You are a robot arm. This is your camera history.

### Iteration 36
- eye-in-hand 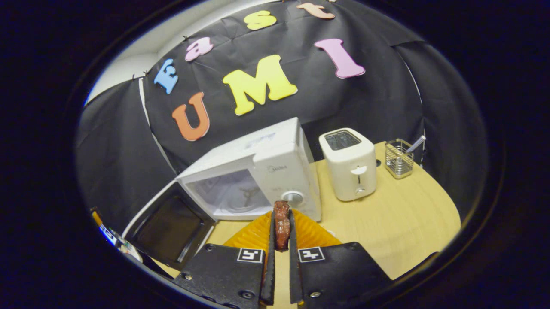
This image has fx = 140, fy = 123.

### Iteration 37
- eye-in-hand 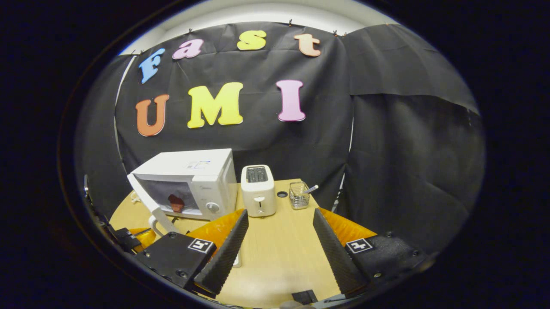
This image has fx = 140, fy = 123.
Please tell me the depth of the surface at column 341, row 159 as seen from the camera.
Roughly 0.914 m.
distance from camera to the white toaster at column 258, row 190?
Roughly 0.454 m.
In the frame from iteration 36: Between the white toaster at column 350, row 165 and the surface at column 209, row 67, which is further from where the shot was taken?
The surface at column 209, row 67.
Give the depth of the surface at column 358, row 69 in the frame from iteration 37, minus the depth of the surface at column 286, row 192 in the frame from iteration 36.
0.333 m.
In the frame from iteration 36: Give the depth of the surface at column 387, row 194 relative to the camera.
Roughly 0.281 m.
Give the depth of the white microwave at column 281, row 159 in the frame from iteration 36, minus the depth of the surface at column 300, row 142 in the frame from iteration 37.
-0.627 m.
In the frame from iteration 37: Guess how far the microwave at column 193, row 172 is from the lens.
Roughly 0.373 m.
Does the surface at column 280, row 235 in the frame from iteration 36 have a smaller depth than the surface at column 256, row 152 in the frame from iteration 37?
Yes.
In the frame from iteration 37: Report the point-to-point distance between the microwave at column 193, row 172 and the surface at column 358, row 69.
Roughly 1.088 m.
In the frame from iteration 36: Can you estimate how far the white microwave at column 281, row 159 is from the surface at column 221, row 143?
Roughly 0.661 m.
